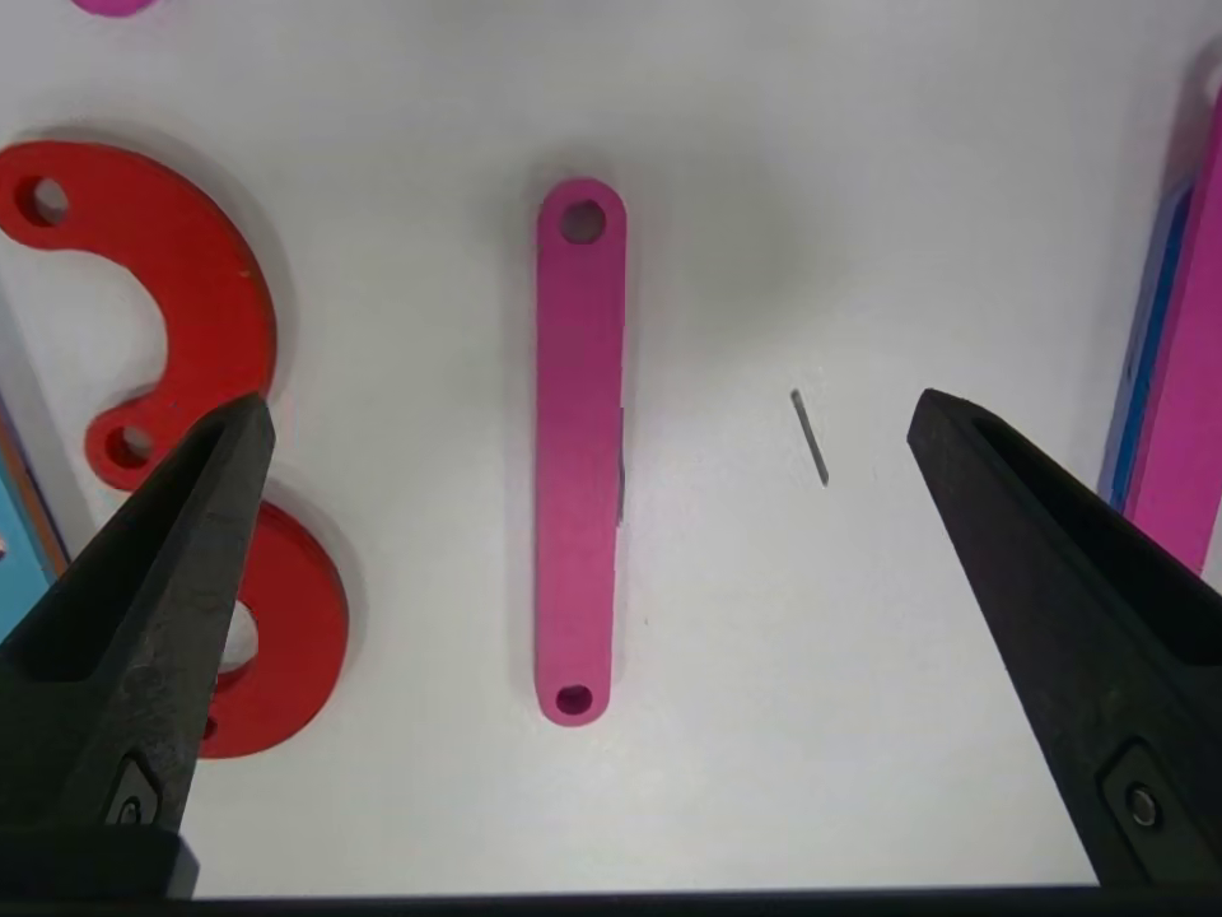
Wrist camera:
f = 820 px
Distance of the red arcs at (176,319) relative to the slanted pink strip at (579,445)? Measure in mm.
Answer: About 85 millimetres.
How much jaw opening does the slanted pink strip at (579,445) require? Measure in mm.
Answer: About 19 millimetres.
